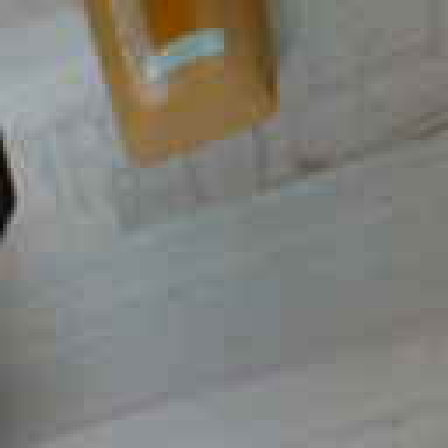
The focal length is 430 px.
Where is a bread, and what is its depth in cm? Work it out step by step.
Pixel: (183, 71)
Endpoints: (106, 85), (267, 38)
Apparent size = √((267 − 106)² + (85 − 38)²) = 168 px
Actual size ≈ 4.2 cm
Distance = focal length × actual size / apparent size = 430 × 4.2 / 168 = 10.8 cm
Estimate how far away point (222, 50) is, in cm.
10.3
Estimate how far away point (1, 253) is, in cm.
15.4
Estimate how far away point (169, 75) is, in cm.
10.4
